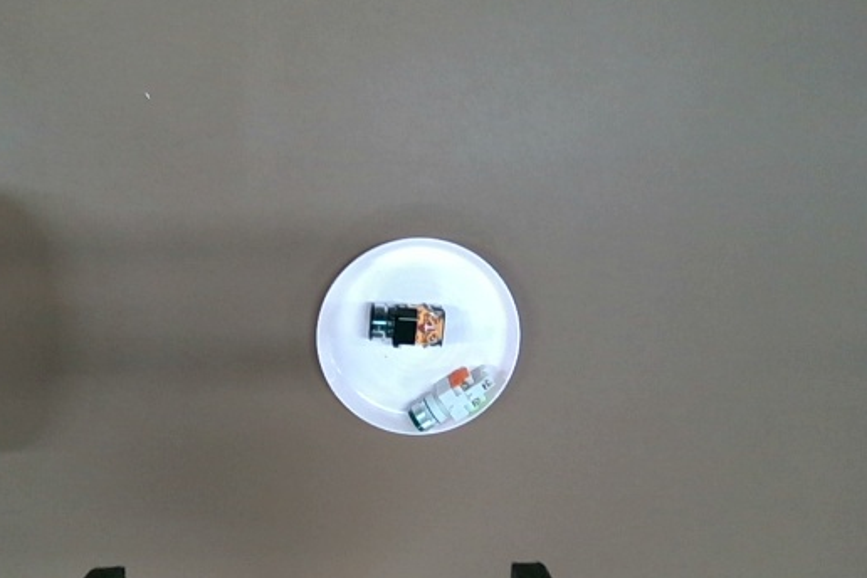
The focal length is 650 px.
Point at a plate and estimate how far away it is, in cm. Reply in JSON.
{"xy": [375, 378], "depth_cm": 61.5}
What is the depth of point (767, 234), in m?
0.58
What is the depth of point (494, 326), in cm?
60.0
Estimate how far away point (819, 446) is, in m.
0.62
